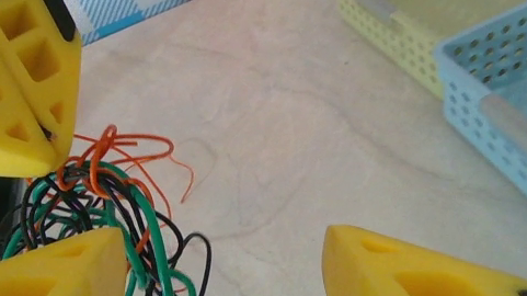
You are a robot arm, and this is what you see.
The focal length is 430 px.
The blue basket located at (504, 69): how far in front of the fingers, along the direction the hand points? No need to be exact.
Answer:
Something like 0.28 m.
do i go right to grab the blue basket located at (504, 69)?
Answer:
Yes
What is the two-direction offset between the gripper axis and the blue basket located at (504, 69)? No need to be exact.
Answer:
Move the gripper 0.25 m right and 0.08 m down.
